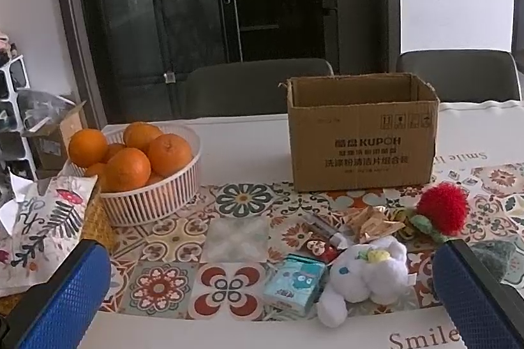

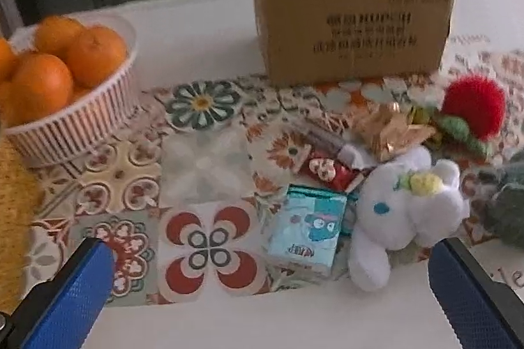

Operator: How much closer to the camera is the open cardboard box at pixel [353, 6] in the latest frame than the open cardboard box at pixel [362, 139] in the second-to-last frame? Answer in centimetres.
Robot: 17.5
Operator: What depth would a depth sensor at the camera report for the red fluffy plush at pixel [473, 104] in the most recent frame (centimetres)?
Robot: 36.3
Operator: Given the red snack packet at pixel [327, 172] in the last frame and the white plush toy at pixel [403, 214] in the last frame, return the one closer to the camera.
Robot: white plush toy
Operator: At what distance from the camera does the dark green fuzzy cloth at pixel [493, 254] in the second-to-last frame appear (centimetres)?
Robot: 40.5
